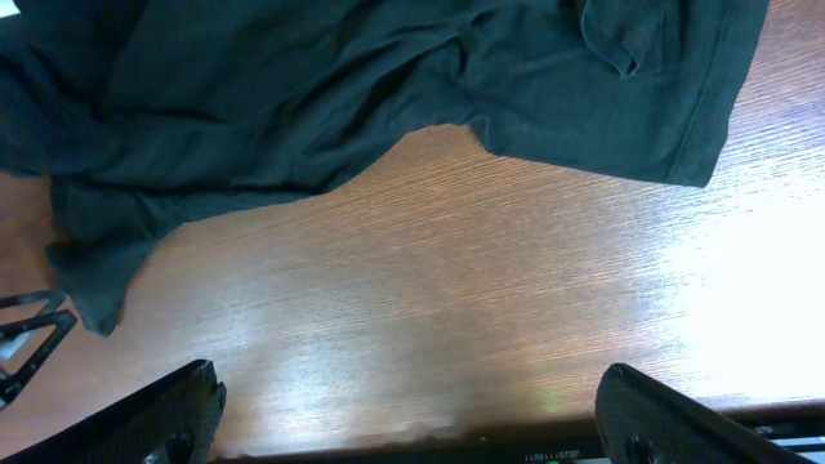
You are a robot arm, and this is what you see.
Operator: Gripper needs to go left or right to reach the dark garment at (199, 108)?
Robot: Left.
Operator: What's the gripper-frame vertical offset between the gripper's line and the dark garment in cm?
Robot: Up: 2.3 centimeters.
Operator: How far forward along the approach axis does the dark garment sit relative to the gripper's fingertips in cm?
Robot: 26.0 centimeters.
